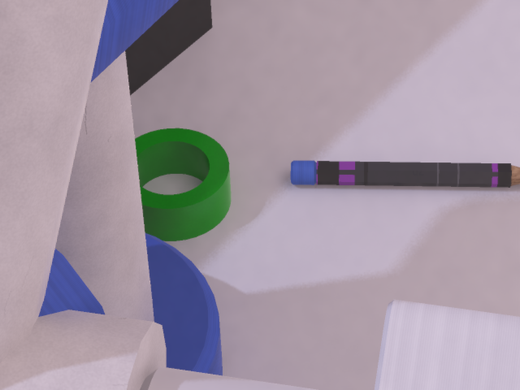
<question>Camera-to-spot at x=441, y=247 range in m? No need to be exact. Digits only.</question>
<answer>0.71</answer>
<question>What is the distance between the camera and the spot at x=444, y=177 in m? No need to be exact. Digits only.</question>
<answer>0.73</answer>
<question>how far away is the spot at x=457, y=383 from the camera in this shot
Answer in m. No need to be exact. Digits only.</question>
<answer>0.48</answer>
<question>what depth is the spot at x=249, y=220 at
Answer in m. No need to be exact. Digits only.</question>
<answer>0.73</answer>
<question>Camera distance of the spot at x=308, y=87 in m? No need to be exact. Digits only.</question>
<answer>0.79</answer>
